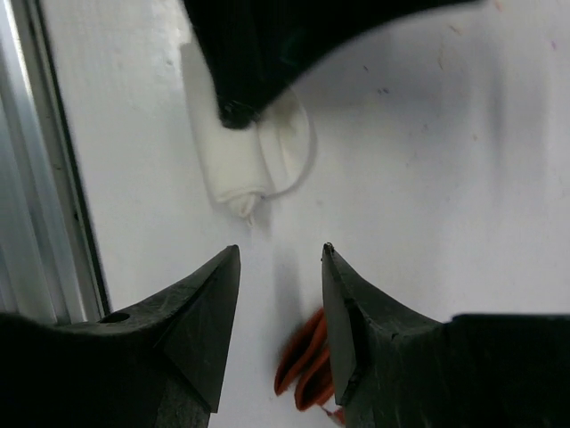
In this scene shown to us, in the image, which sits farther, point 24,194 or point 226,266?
point 24,194

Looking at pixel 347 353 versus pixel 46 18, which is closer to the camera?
pixel 347 353

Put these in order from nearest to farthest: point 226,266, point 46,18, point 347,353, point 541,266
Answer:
1. point 347,353
2. point 226,266
3. point 46,18
4. point 541,266

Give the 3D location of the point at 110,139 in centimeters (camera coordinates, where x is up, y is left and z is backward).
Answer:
(4.2, 10.5, -20.1)

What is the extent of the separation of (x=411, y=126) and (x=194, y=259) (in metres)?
0.154

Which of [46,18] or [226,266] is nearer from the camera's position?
[226,266]

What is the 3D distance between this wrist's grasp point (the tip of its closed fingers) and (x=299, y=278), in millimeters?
77

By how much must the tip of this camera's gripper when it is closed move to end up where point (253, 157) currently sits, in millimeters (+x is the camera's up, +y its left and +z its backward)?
(48, 16, -42)

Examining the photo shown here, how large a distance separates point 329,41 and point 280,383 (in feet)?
0.639

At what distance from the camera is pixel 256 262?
219 mm

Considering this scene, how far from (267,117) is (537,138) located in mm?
164

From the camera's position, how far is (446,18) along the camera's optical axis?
0.642ft

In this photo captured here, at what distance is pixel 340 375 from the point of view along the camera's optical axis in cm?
9.2

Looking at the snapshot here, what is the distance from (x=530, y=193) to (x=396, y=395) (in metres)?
0.215

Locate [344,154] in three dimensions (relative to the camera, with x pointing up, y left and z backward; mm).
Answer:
(34, -31, -208)

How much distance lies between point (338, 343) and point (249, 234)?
0.420 feet

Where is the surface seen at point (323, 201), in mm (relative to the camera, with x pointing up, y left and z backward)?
(6, -19, -213)

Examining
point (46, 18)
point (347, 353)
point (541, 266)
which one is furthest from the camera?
point (541, 266)

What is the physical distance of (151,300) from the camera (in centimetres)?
9.0

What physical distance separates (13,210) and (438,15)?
27.1 centimetres

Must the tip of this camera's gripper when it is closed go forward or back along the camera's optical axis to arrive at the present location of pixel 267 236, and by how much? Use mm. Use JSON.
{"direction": "forward", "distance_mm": 67}

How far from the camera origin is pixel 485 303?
230 millimetres

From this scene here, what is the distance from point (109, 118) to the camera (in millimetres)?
199

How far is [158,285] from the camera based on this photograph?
0.219 m

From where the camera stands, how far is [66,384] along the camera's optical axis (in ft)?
0.143

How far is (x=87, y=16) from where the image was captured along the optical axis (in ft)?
0.616

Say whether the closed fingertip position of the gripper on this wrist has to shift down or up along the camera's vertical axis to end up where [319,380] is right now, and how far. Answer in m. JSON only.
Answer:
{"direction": "down", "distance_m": 0.085}
